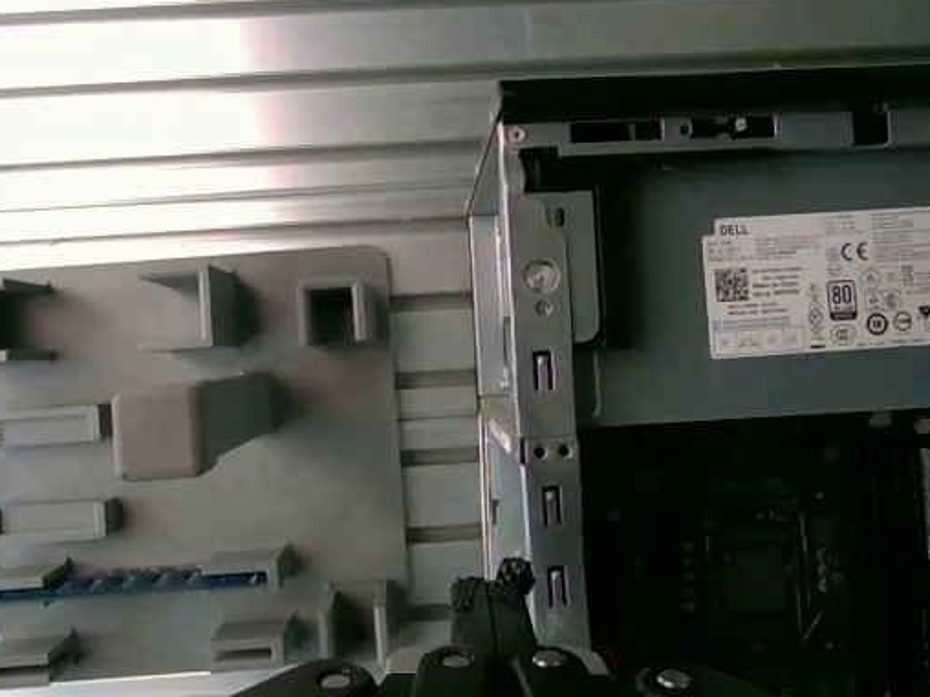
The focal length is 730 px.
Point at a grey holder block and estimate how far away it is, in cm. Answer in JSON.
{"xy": [174, 427], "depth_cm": 22.7}
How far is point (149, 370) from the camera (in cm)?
36.5
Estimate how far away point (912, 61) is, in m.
0.38
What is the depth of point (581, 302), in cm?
20.6
